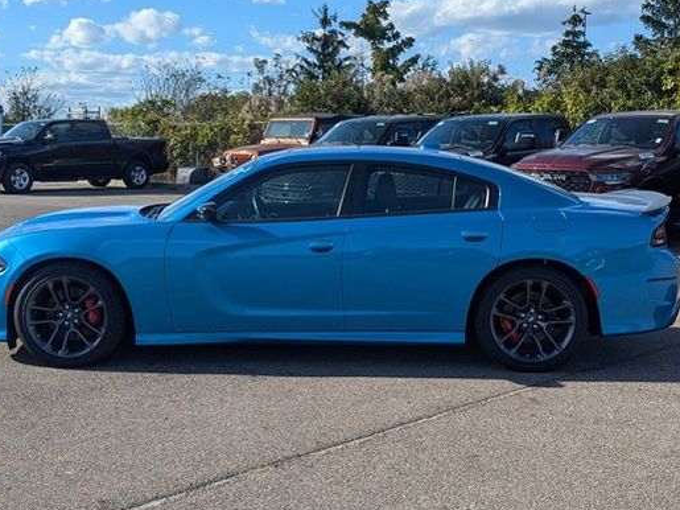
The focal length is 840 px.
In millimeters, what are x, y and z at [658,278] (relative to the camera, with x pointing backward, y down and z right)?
(-5579, 153, 2107)

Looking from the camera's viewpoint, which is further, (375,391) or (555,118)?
(555,118)

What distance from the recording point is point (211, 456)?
417 cm

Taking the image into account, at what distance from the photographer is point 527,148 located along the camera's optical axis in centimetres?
1417

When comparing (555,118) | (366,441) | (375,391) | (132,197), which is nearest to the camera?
(366,441)

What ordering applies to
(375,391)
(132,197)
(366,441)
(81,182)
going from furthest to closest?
(81,182) > (132,197) > (375,391) > (366,441)

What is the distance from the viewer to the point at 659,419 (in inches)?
186

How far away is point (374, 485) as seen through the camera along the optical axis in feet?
12.6

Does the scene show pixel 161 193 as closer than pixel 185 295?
No

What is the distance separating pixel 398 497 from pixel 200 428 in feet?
4.26

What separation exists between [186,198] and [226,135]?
20.5m

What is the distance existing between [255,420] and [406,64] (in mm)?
41783

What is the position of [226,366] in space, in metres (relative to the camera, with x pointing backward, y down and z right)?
(-5.67, 0.76, -0.77)

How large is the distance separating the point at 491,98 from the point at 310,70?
22221 millimetres

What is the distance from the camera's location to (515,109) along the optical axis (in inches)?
915

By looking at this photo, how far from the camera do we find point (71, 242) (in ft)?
18.1

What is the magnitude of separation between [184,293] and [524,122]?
33.5 feet

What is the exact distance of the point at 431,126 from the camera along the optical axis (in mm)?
17211

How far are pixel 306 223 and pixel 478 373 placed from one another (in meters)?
1.52

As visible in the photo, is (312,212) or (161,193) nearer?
(312,212)

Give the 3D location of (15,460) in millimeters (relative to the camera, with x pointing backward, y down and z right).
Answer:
(-4100, 1014, -1604)

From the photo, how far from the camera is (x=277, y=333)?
218 inches

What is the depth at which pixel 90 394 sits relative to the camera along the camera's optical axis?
5085 mm
